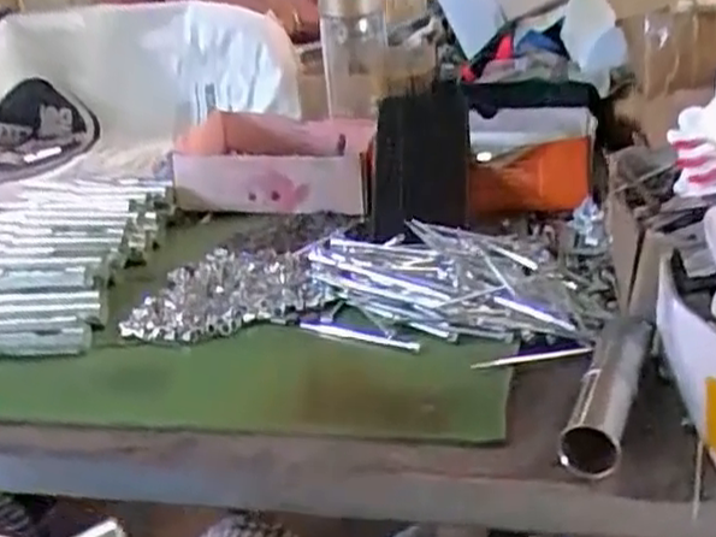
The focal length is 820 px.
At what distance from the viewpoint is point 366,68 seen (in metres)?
0.856

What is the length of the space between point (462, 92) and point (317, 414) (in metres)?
0.433

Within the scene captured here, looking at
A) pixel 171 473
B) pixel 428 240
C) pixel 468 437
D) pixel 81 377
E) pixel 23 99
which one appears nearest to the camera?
pixel 468 437

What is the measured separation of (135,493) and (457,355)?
20.4 centimetres

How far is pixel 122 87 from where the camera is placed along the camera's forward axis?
1.093 metres

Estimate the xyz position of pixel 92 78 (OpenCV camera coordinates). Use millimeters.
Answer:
(-350, -250, 1109)

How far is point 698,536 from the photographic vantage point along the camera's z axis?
40.2 cm

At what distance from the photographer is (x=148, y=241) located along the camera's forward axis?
66.5 cm

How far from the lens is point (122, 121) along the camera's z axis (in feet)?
3.555

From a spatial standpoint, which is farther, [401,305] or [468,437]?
[401,305]

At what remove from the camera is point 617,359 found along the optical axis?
438mm

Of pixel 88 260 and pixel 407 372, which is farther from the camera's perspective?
pixel 88 260

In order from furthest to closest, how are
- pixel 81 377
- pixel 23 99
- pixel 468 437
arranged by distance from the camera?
1. pixel 23 99
2. pixel 81 377
3. pixel 468 437

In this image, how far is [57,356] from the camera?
0.525m

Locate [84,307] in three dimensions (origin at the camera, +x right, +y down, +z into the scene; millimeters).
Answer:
(-176, 25, 545)

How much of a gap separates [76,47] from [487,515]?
2.956 ft

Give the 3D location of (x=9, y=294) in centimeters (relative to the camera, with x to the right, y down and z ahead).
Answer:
(-23.2, 1.7, 56.5)

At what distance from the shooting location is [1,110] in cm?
95.7

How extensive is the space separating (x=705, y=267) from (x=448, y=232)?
0.213 m

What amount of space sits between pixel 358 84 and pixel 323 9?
16.4cm

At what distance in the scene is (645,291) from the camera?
1.566ft

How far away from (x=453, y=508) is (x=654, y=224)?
0.205 meters
